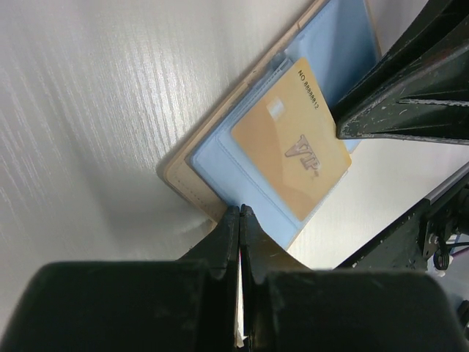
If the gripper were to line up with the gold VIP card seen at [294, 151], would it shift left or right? Right
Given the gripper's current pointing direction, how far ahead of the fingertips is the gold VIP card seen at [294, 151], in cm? 3.2 centimetres
